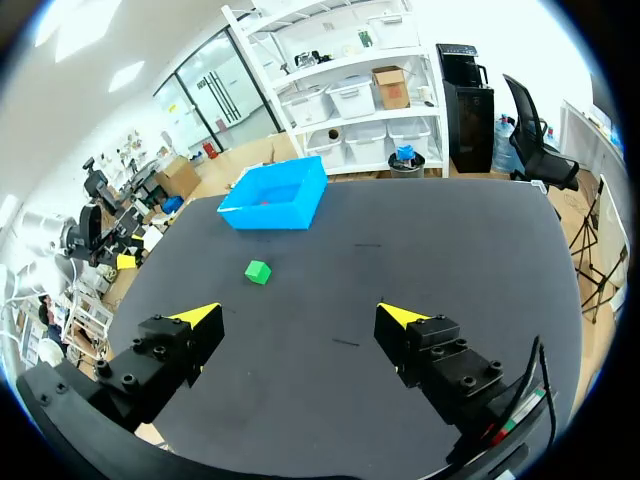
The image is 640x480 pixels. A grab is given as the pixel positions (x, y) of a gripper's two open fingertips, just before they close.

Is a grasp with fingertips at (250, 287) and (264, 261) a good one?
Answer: Yes

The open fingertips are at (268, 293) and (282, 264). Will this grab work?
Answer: No

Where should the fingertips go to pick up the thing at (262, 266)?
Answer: [[251, 293], [267, 257]]

